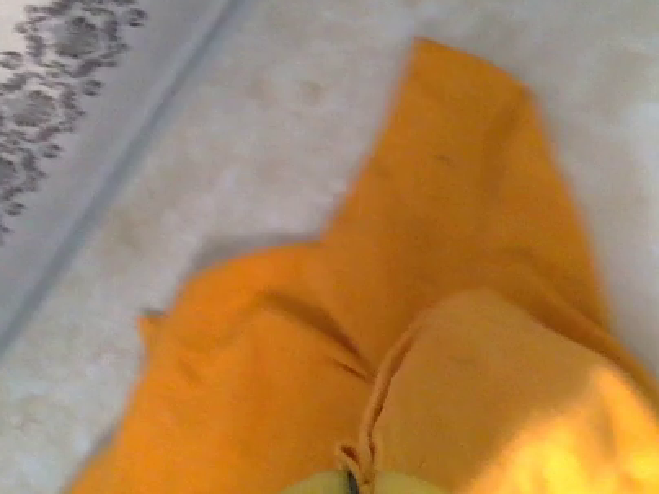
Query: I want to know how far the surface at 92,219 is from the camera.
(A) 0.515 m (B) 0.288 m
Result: (A) 0.515 m
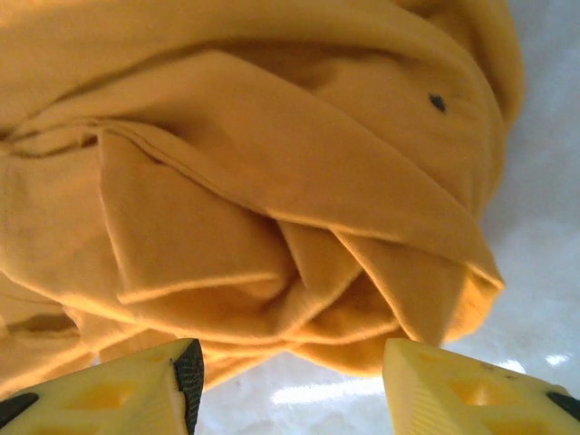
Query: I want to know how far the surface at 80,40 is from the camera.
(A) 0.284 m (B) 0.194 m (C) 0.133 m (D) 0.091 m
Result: (C) 0.133 m
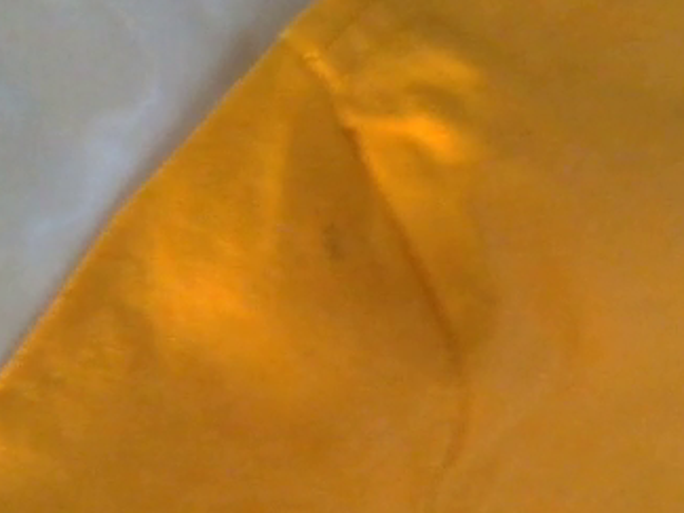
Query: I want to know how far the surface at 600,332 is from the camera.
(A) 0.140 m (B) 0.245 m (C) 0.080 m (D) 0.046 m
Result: (B) 0.245 m
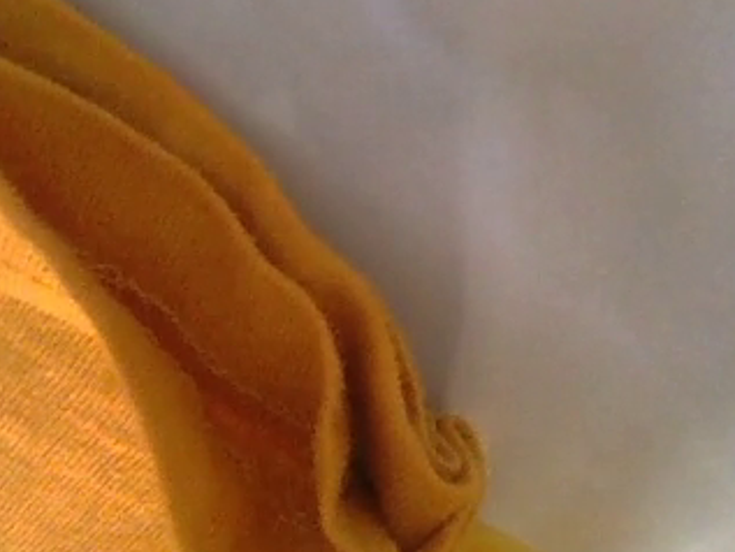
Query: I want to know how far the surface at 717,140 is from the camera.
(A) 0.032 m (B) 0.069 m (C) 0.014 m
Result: (B) 0.069 m
